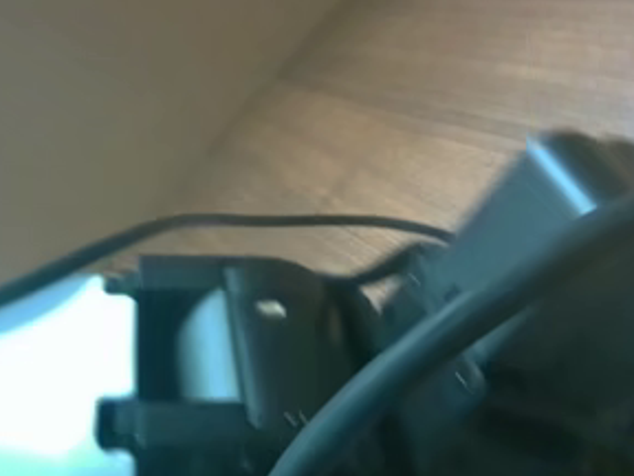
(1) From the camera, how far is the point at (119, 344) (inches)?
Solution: approx. 6.5 in
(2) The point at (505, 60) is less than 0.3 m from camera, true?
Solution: no
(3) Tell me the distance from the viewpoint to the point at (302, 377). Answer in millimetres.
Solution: approx. 166 mm
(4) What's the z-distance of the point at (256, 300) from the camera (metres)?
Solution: approx. 0.182 m
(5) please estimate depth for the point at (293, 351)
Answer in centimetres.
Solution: approx. 17.2 cm
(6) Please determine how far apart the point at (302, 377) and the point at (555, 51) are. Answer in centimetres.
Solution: approx. 51.6 cm
